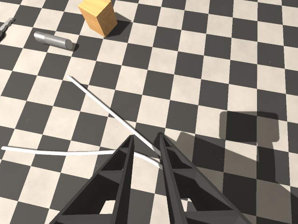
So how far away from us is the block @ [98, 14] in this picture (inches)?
5.8 in
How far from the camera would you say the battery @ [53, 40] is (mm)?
161 mm
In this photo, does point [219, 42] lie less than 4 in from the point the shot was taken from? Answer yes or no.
No
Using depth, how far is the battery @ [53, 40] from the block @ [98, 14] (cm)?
7.7 cm
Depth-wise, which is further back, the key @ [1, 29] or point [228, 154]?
The key @ [1, 29]
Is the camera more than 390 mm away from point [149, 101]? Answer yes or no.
No
